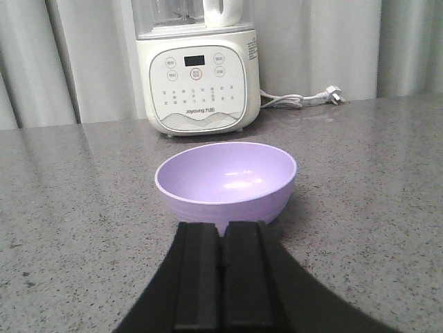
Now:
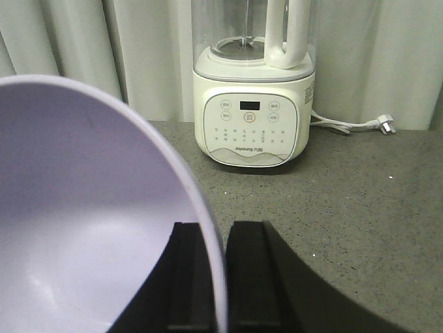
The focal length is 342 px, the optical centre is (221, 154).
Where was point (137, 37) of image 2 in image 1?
[82, 33]
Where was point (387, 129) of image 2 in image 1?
[337, 98]
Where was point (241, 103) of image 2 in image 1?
[186, 58]
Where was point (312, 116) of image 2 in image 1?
[263, 96]
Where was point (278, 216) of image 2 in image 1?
hidden
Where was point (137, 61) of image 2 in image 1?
[83, 58]
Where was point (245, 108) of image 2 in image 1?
[190, 64]
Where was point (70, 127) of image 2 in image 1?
out of view
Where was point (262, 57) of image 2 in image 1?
[203, 22]
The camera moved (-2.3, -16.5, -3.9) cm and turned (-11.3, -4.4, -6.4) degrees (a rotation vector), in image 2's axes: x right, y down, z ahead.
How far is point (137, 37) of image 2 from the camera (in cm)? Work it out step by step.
Match in image 1: (82, 33)
Lens distortion: small
Without the rotation = (82, 33) rotated by (11.3, 4.4, 6.4) degrees = (119, -60)
Parallax in y = -60 - 37 = -97 px
Pixels from centre = -60 - 154 = -214 px
Depth = (focal length * move down - pixels from centre * move ahead) / parallax = (342 * (-16.5) - (-214) * (-3.9)) / (-97) = (-5643 - 834.6) / (-97) = -6477.6 / (-97) = 66.8 cm
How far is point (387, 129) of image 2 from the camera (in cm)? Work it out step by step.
Match in image 1: (337, 98)
Lens distortion: small
Without the rotation = (337, 98) rotated by (11.3, 4.4, 6.4) degrees = (384, 39)
Parallax in y = 39 - 129 = -90 px
Pixels from centre = 39 - 154 = -115 px
Depth = (focal length * move down - pixels from centre * move ahead) / parallax = (342 * (-16.5) - (-115) * (-3.9)) / (-90) = (-5643 - 448.5) / (-90) = -6091.5 / (-90) = 67.7 cm
